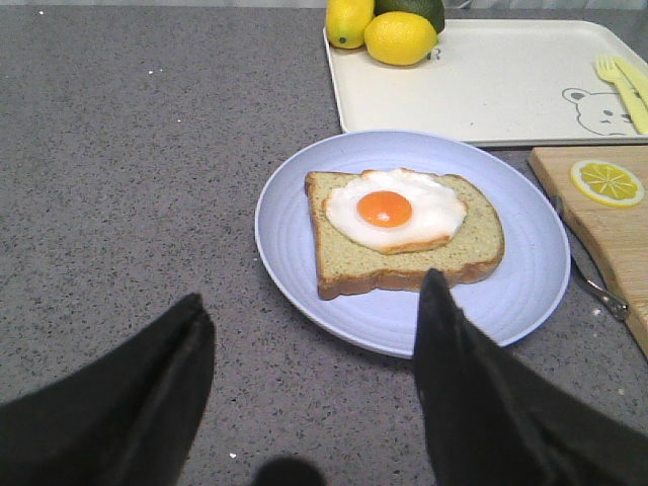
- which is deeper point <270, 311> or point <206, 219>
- Point <206, 219>.
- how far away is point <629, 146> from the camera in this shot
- 0.487m.
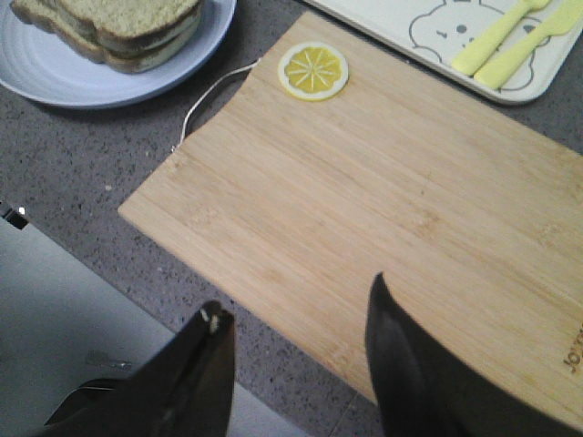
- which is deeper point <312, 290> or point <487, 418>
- Point <312, 290>.
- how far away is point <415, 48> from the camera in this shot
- 0.398m.
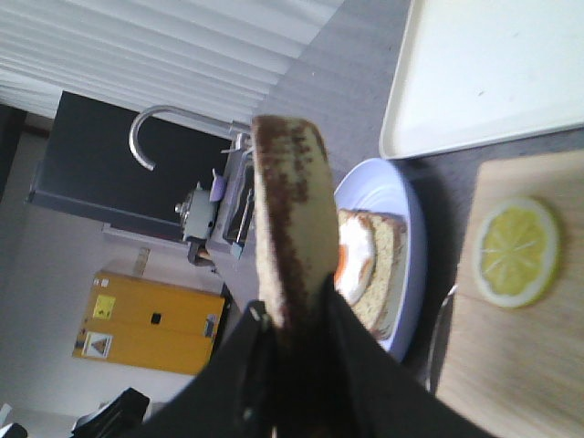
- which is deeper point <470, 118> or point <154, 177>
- Point <154, 177>.
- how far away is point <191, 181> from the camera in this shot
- 2.274m.
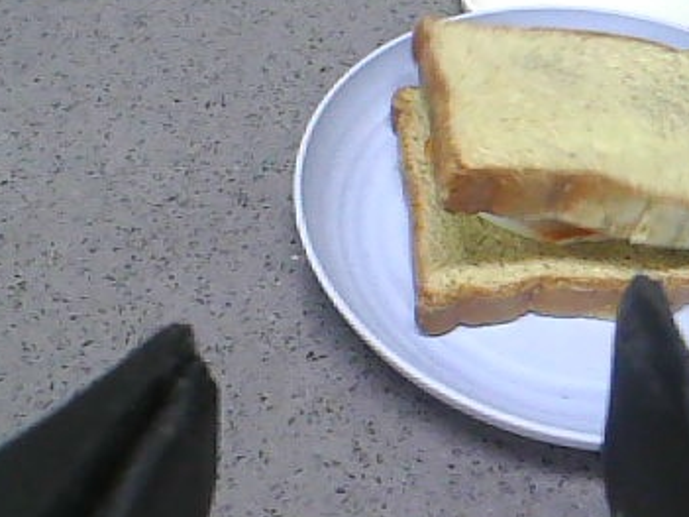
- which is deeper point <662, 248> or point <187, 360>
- Point <662, 248>.
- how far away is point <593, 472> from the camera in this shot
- 0.313m.
